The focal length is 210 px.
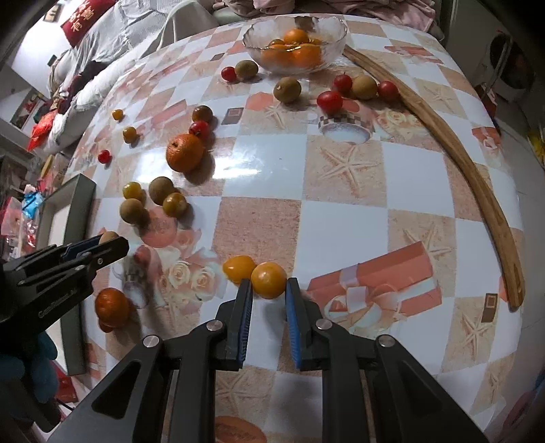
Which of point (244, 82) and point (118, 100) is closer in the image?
point (244, 82)

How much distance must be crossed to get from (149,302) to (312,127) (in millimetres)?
216

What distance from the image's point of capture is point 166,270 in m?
0.165

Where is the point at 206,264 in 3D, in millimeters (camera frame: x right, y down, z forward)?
(-47, 25, 157)

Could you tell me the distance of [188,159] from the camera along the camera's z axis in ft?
0.542

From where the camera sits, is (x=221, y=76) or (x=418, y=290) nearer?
(x=418, y=290)

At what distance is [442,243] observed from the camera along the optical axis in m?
0.118

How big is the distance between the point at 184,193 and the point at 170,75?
272 mm

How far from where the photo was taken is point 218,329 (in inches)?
2.79

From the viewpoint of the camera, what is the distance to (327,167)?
154 millimetres

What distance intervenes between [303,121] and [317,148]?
3.4 cm

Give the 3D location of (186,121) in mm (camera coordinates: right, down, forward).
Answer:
(-95, -130, 208)

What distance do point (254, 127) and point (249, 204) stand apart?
0.079 m

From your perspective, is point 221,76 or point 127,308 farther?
point 221,76

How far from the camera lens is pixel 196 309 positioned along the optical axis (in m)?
0.150

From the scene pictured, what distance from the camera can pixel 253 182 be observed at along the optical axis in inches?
6.50

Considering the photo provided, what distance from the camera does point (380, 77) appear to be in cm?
15.5

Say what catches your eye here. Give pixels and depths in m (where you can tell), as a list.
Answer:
- glass bowl [326, 32]
- curved wooden strip [477, 190]
- yellow-orange small fruit [268, 279]: 0.112 m
